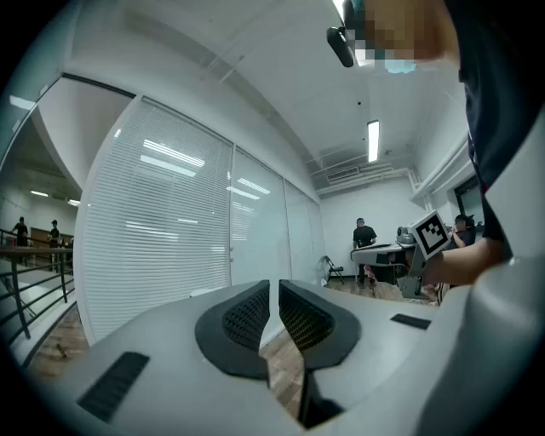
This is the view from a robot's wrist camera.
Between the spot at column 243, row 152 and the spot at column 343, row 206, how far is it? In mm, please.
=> 3107mm
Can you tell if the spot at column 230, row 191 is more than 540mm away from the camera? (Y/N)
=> Y
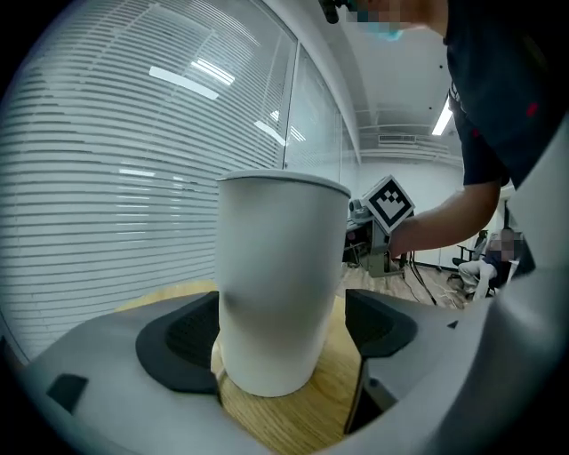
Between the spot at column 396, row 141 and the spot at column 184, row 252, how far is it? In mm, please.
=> 3693mm
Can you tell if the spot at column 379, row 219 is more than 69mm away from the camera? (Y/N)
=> Y
